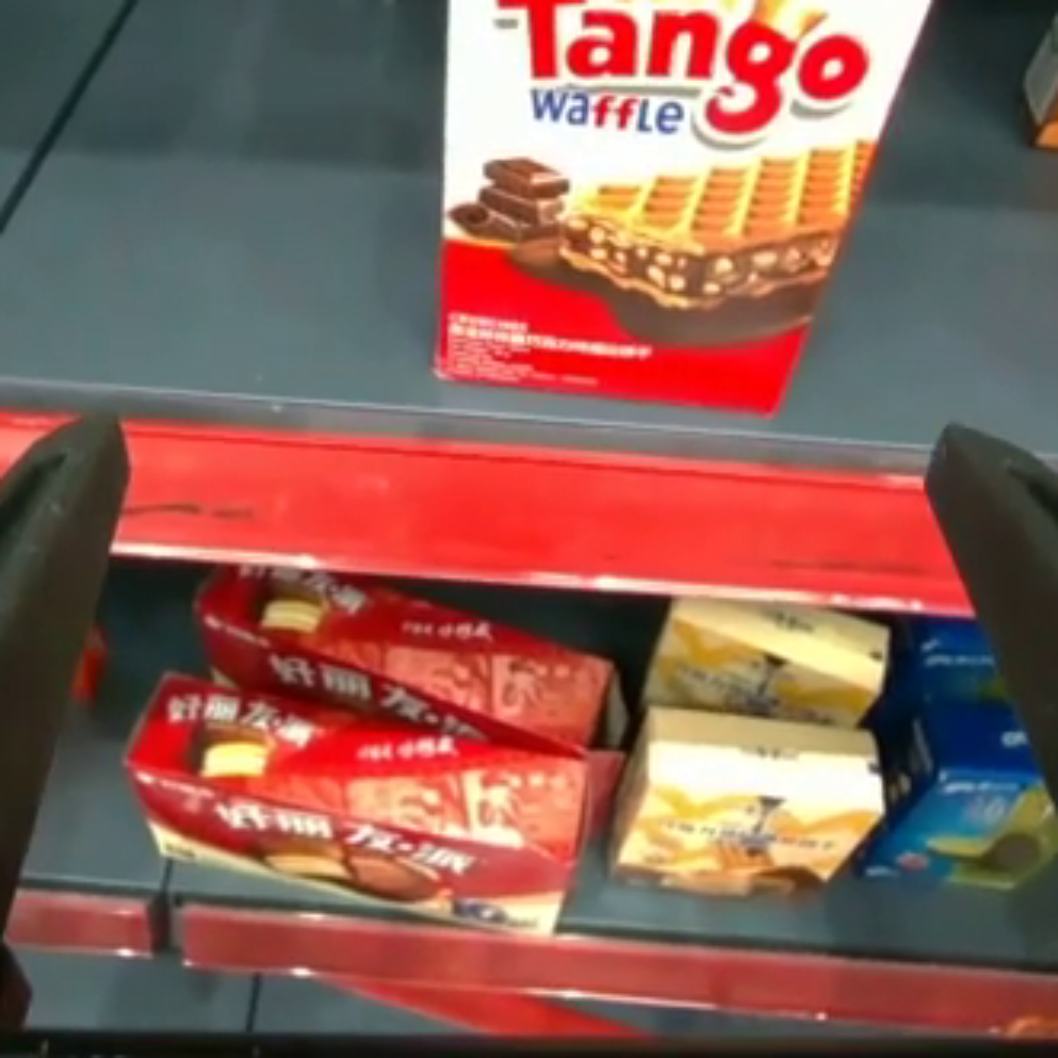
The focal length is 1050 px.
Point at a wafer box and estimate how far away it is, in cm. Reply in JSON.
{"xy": [676, 145], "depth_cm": 24.3}
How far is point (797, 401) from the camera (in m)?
0.311
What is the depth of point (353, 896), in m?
0.632
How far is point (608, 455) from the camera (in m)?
0.298
